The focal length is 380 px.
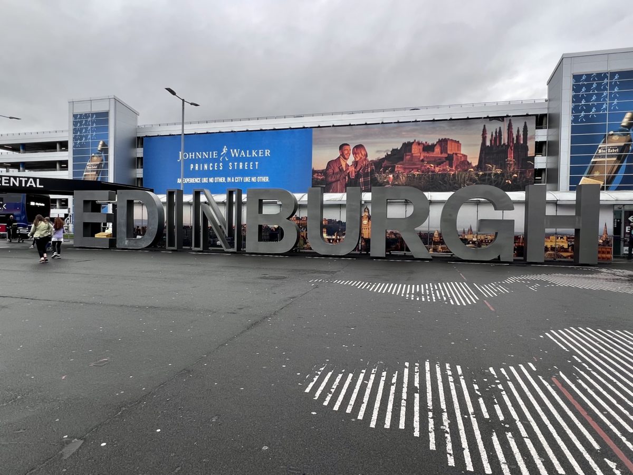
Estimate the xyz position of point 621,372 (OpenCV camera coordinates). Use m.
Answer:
(3.36, 1.49, 4.14)

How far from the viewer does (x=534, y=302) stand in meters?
7.90

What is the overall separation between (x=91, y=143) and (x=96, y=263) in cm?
3883

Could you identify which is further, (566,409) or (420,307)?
(420,307)

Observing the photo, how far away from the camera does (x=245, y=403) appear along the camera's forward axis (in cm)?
328

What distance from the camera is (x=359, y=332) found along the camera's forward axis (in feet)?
18.0

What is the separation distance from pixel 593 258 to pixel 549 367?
13660 millimetres

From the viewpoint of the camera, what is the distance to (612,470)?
2.46 m

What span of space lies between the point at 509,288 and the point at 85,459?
959 cm

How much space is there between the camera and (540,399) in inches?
136

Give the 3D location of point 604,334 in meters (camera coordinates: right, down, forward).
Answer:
(4.26, 1.44, 5.55)

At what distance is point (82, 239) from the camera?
20.2 meters

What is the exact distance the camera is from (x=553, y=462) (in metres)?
2.54

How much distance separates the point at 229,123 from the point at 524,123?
102ft

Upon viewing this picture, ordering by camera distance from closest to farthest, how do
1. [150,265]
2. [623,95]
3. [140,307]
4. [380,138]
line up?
[140,307] < [150,265] < [623,95] < [380,138]

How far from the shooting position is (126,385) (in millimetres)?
3611

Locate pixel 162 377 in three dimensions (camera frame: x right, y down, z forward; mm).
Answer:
(-1558, 1414, 3799)

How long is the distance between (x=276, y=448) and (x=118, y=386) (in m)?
1.88

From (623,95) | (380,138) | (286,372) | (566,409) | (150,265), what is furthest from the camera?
(380,138)

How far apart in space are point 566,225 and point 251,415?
16.1 metres

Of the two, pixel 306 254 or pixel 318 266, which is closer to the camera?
pixel 318 266

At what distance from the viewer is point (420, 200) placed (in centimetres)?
1603
